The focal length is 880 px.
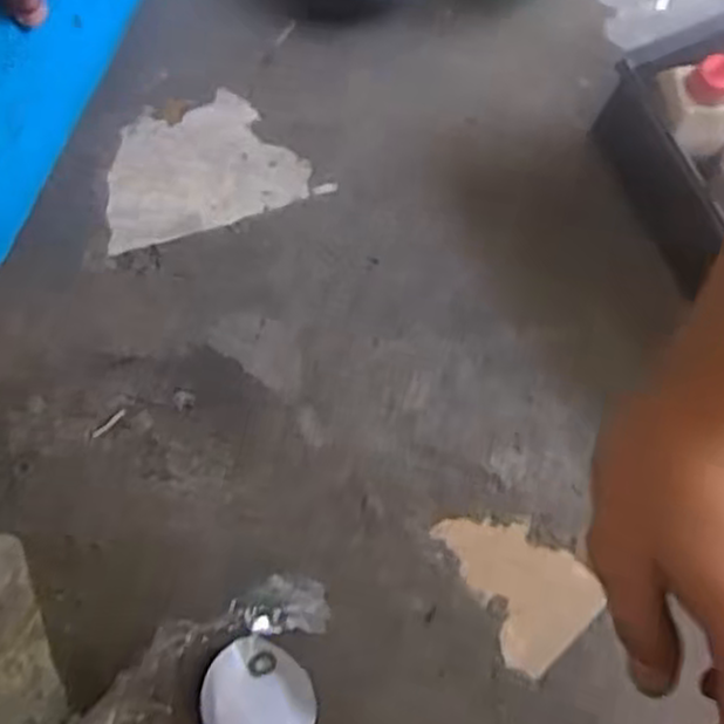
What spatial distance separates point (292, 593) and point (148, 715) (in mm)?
107

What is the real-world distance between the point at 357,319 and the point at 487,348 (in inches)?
3.46

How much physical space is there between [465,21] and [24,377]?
409 mm

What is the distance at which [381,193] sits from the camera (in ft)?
2.027

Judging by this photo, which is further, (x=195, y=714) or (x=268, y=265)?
(x=268, y=265)

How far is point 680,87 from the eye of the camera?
1.783 ft

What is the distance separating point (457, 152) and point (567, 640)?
1.062ft

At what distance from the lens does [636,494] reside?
35.6 centimetres

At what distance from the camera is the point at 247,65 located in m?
0.634

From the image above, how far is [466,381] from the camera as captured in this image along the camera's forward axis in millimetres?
594

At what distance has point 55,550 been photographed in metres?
0.557

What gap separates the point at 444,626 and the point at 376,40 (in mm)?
404

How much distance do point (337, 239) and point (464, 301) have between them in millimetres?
96

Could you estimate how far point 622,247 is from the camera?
0.609 m

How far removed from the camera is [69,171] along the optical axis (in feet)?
1.986

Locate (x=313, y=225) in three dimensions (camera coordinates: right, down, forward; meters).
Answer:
(-0.034, -0.096, 0.610)

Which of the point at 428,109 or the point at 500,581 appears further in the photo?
the point at 428,109

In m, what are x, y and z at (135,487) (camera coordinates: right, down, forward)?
(-0.145, 0.079, 0.567)

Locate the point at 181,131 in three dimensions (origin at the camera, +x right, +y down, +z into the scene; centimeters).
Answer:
(-13.1, -16.7, 62.1)

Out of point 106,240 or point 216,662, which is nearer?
point 216,662

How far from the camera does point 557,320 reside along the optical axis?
23.74 inches
